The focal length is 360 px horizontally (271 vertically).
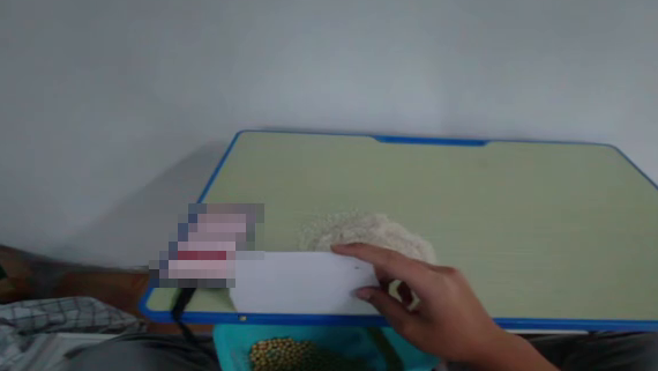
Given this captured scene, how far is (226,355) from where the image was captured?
0.966 ft

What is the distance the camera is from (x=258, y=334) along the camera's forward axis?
401 millimetres

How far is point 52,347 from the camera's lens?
81.6 cm

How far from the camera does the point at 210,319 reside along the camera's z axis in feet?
1.01

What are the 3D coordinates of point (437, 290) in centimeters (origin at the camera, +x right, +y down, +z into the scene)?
(7.4, 9.5, 22.9)

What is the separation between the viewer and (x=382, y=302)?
0.26 m

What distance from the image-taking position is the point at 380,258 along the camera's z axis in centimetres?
24.3

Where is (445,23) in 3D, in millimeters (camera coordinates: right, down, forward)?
(174, -302, 613)

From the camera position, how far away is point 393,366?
0.35m

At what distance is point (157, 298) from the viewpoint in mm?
330

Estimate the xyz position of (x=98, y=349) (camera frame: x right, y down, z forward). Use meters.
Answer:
(-0.293, 0.275, 0.436)

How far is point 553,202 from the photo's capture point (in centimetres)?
60.8
